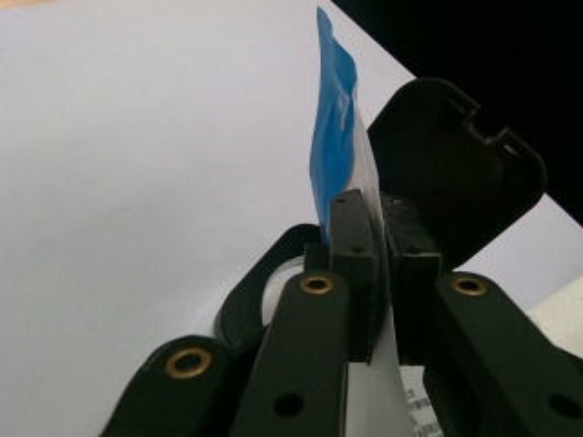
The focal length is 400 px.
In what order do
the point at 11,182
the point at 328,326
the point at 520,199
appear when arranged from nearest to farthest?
1. the point at 328,326
2. the point at 520,199
3. the point at 11,182

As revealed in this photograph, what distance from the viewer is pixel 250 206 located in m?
0.285

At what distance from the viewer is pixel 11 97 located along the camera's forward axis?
268 mm

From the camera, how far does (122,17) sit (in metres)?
0.343

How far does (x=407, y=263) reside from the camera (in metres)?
0.080

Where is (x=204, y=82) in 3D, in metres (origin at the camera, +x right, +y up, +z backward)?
(-0.071, 0.112, -0.335)

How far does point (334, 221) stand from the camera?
9.6 centimetres

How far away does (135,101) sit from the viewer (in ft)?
0.986

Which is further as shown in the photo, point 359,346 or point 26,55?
point 26,55

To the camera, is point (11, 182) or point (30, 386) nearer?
point (30, 386)

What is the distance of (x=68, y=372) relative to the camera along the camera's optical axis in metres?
0.199

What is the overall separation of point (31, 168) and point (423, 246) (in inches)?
9.74

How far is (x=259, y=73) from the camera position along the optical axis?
36.5 centimetres

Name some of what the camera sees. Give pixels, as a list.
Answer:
- packet (334, 144)

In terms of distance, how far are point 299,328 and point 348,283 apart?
0.021 m

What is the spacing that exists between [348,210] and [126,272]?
17.2cm

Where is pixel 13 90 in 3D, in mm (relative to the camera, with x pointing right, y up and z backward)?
(-178, 83, -272)
